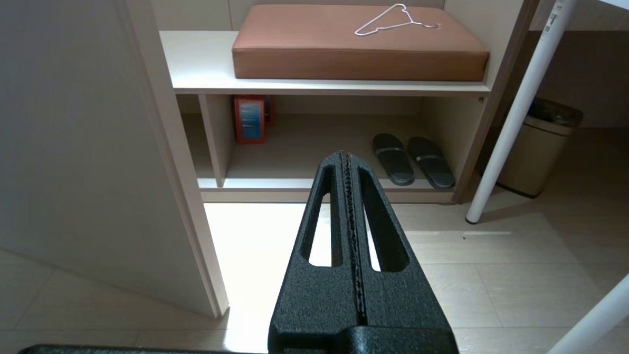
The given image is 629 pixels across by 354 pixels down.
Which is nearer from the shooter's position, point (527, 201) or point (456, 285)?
point (456, 285)

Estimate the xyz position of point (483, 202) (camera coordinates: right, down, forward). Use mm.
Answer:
(530, 81, 1081)

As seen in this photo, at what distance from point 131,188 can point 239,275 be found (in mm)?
455

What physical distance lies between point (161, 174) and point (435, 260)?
2.656ft

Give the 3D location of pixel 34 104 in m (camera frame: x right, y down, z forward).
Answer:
(-0.467, -0.120, 0.558)

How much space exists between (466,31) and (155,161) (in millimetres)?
968

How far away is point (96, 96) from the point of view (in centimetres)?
50.2

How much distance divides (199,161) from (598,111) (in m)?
1.807

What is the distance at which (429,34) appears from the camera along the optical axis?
1.013 meters

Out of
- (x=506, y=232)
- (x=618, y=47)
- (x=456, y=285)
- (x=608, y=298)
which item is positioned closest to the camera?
(x=608, y=298)

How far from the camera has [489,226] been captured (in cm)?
113.2

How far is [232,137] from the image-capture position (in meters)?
1.317

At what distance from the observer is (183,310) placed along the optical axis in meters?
0.878

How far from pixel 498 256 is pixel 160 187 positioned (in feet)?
3.178

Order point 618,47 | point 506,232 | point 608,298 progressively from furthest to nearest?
point 618,47, point 506,232, point 608,298

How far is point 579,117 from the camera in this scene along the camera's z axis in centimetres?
110.3

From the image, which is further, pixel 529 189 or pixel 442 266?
pixel 529 189

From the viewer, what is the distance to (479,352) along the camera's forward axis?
81.7 centimetres

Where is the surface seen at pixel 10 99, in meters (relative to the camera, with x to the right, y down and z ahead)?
(-0.517, -0.132, 0.569)

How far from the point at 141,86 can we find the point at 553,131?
1.190 meters

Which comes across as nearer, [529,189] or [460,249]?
[460,249]

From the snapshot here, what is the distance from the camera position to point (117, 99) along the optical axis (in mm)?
494

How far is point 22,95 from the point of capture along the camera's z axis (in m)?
0.552
